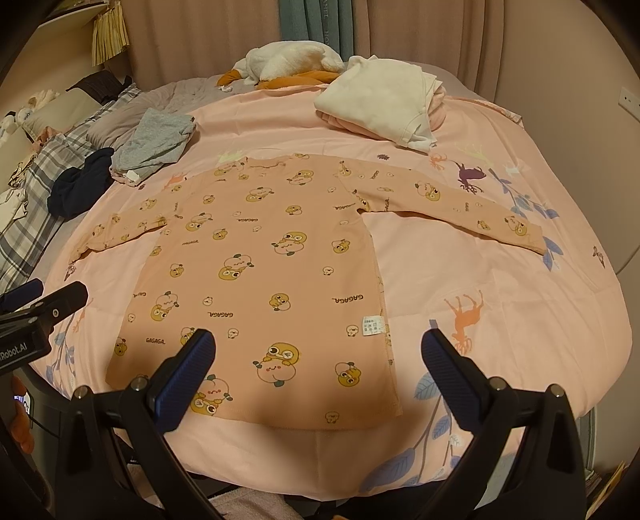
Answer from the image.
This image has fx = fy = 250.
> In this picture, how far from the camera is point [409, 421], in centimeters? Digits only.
18.8
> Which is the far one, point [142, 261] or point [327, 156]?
point [327, 156]
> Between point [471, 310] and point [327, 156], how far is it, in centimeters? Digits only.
39.1
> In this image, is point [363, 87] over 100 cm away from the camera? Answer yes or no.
no
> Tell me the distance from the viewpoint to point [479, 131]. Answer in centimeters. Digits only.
48.9
